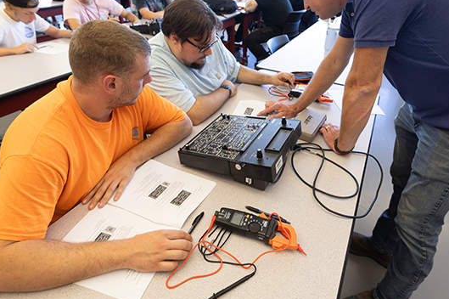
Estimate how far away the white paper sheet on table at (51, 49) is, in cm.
241.4
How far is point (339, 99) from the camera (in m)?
1.588
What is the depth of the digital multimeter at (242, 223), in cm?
80.5
